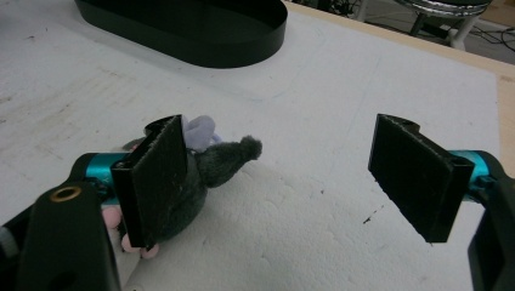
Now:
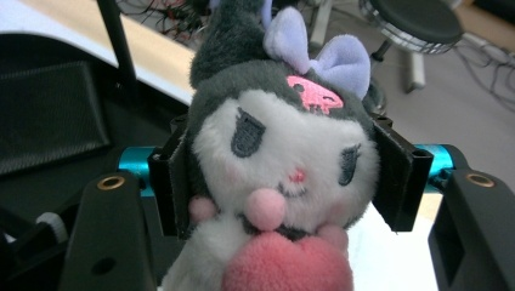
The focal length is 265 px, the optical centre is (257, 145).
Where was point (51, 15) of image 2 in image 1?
out of view
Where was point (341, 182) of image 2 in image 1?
out of view
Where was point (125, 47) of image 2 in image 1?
out of view
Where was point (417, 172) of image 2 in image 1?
on the gripper
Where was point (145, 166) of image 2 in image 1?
on the gripper
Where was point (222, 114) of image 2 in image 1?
out of view
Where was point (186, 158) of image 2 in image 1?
on the gripper
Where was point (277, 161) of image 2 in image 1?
out of view
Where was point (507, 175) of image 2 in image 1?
out of view
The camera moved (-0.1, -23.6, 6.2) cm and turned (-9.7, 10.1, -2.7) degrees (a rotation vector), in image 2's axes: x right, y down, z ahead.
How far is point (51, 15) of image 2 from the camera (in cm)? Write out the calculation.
Same point in image 1: out of view, so can't triangulate
Depth: about 30.3 cm
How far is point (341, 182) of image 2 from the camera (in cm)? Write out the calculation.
Same point in image 1: out of view, so can't triangulate
Depth: about 8.0 cm
